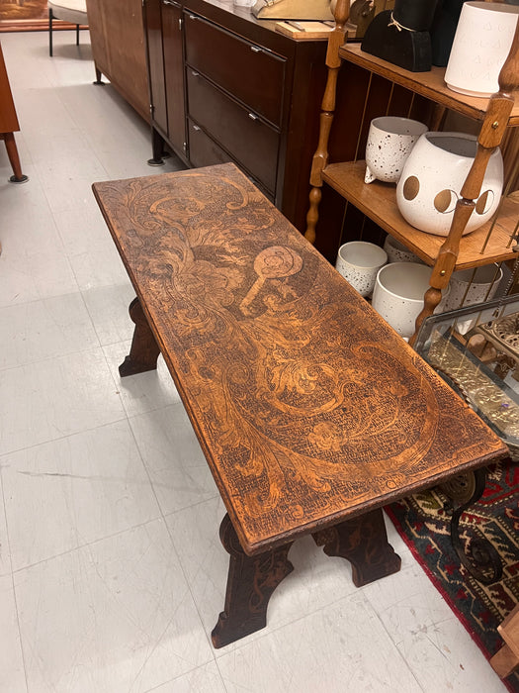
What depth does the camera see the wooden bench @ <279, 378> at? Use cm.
The camera is 131.8 centimeters from the wooden bench @ <279, 378>.
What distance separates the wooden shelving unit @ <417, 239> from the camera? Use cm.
About 165.4 centimeters.
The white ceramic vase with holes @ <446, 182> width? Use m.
Best guess: 0.228 meters.
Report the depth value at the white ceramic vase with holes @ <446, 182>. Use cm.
Its depth is about 159.7 centimeters.
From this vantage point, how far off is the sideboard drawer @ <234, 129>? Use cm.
About 221.0 centimeters from the camera.
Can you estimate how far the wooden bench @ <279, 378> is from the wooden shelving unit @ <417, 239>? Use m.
It's about 0.543 meters.
